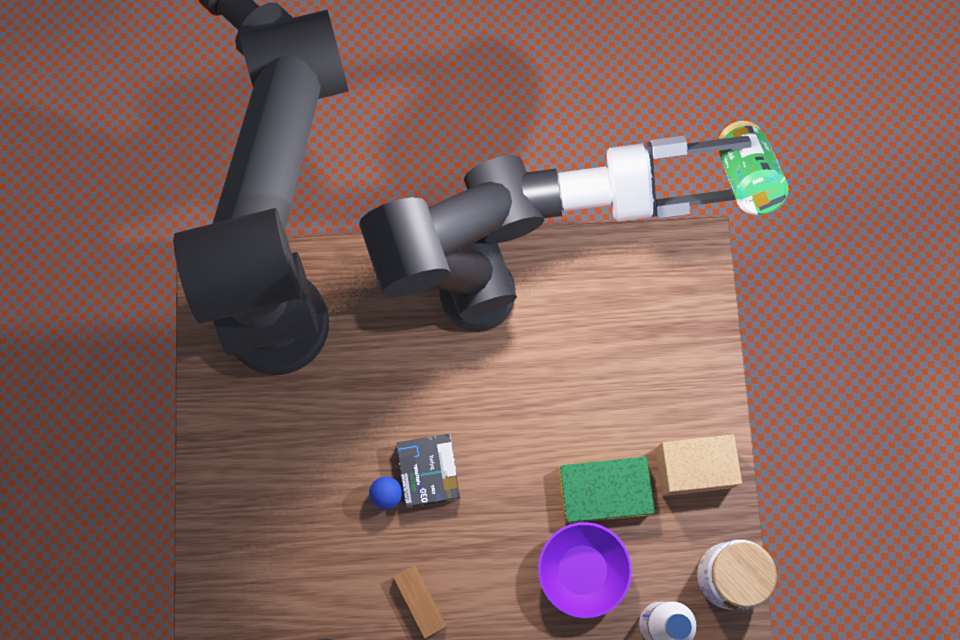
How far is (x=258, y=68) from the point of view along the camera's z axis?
1.479 meters

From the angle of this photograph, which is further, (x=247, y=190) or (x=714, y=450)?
(x=714, y=450)

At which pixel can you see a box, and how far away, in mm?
[698, 465], 1502 mm

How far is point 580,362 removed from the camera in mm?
1596

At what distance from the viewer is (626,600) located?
1.524 metres

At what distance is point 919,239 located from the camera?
2309mm

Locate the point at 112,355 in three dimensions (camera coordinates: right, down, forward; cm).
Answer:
(-70.1, 6.8, 224.6)

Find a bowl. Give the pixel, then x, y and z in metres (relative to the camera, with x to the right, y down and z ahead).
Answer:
[585,570], at (0.137, 0.325, 1.529)

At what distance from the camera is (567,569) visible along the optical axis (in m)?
1.529

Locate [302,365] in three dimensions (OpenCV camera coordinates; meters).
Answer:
(-0.238, 0.061, 1.577)

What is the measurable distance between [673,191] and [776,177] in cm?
94.8

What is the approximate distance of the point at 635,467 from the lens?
1.534m

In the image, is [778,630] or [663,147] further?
[778,630]

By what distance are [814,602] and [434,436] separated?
971mm

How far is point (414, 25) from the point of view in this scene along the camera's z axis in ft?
7.900

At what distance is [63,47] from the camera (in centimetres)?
239.2

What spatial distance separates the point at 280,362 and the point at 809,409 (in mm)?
1120

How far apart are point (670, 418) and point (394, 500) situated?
1.261 ft

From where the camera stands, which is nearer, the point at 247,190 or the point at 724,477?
the point at 247,190
